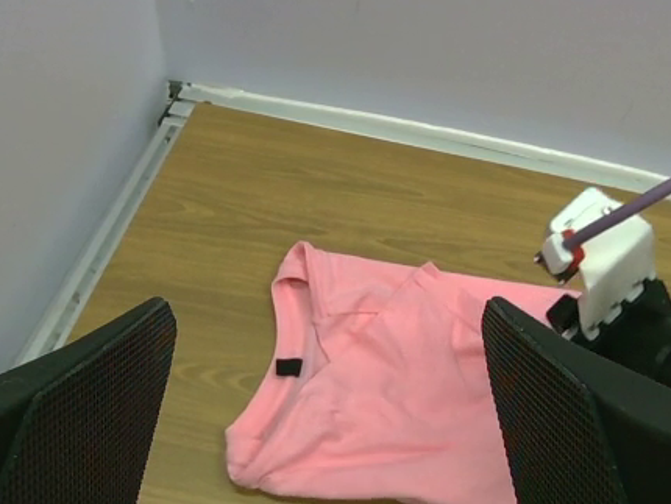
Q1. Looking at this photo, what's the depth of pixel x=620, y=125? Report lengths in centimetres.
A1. About 65.6 centimetres from the camera.

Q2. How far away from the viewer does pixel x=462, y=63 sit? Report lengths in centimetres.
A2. Estimated at 63.4 centimetres.

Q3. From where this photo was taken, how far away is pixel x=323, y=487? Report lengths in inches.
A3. Its depth is about 17.0 inches.

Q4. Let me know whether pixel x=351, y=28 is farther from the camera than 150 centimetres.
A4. no

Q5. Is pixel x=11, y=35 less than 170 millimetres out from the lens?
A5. no

